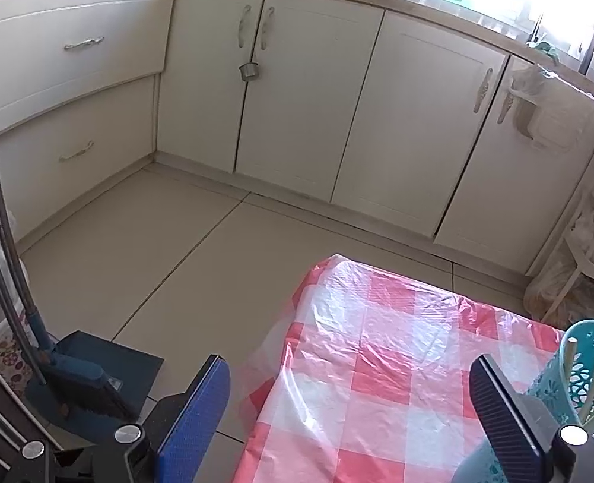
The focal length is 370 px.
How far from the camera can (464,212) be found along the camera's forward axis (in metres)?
1.080

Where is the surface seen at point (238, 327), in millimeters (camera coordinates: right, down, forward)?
(-145, 205, 869)

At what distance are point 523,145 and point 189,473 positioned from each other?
1120 millimetres

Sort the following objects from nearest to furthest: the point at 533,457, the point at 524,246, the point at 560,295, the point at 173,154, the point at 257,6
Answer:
the point at 533,457, the point at 560,295, the point at 257,6, the point at 524,246, the point at 173,154

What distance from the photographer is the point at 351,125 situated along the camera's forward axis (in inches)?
42.26

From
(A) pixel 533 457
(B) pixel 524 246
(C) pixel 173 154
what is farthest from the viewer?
(C) pixel 173 154

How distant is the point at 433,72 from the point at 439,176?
1.056 ft

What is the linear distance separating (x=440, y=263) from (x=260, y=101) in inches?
32.30

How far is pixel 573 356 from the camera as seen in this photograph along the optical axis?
0.455 ft

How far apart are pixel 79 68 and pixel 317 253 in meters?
0.918

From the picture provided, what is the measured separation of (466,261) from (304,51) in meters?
0.879

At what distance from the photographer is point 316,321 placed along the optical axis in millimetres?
345

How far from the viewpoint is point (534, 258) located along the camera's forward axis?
1056 millimetres

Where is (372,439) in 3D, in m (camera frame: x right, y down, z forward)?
(0.056, 0.156, 0.255)

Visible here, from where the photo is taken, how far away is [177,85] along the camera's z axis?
1.183 meters

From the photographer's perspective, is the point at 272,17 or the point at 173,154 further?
the point at 173,154

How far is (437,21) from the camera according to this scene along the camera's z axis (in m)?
0.821

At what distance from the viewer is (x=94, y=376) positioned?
0.439 meters

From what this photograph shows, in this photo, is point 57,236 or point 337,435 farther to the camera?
point 57,236

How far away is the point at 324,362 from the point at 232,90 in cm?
105.4

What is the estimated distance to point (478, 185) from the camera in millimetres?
1015

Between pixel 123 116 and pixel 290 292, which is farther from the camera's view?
pixel 123 116

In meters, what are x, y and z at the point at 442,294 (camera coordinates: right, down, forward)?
(0.173, 0.063, 0.410)
